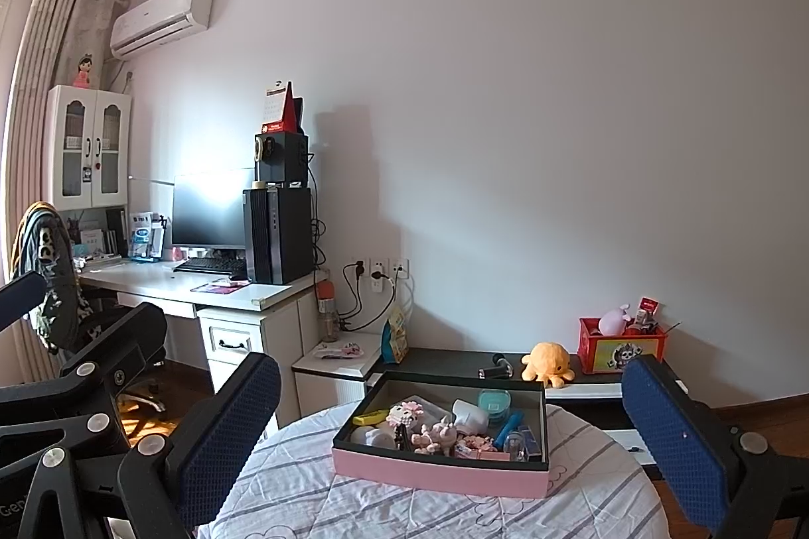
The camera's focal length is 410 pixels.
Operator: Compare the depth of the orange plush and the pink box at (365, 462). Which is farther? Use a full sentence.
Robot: Of the two, the orange plush and the pink box at (365, 462), the farther is the orange plush.
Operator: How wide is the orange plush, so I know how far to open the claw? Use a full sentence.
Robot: The real width of the orange plush is roughly 16.7 cm.
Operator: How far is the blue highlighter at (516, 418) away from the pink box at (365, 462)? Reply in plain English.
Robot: Straight-line distance, the blue highlighter at (516, 418) to the pink box at (365, 462): 25.2 cm.
